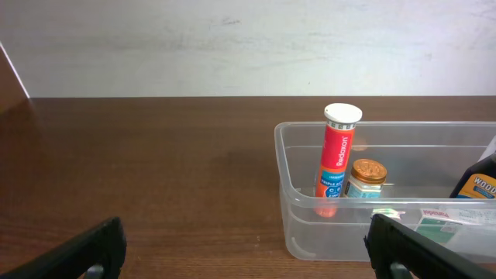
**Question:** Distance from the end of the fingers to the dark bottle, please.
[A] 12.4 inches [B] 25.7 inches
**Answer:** A

